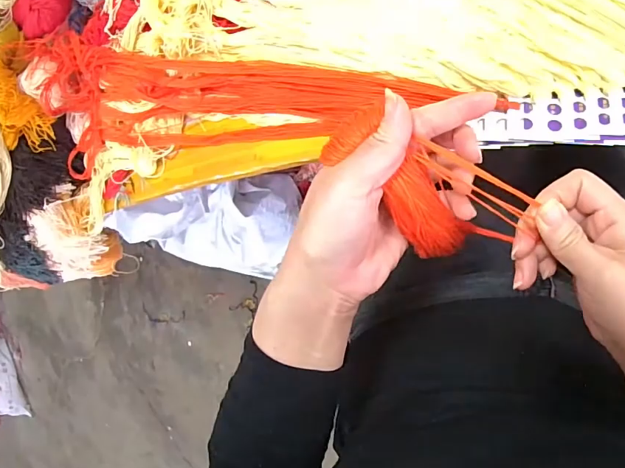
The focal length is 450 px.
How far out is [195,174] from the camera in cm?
45.6

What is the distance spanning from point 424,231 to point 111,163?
0.394 m

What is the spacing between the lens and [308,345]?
27.2 cm

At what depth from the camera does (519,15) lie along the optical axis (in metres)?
0.276

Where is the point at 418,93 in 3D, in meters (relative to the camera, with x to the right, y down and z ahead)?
(0.073, -0.107, 0.326)

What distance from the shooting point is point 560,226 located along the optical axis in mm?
218

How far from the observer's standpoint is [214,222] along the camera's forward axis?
980 mm

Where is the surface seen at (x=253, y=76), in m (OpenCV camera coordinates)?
(-0.063, -0.140, 0.395)

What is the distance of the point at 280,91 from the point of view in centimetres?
38.9

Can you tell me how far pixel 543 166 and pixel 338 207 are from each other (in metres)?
0.405

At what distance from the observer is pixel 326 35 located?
1.128ft

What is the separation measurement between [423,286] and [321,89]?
0.690ft

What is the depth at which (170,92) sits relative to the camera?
0.429 m

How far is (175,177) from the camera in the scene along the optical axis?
0.471 m

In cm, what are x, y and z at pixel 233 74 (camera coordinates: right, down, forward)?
(-8.3, -14.5, 40.2)
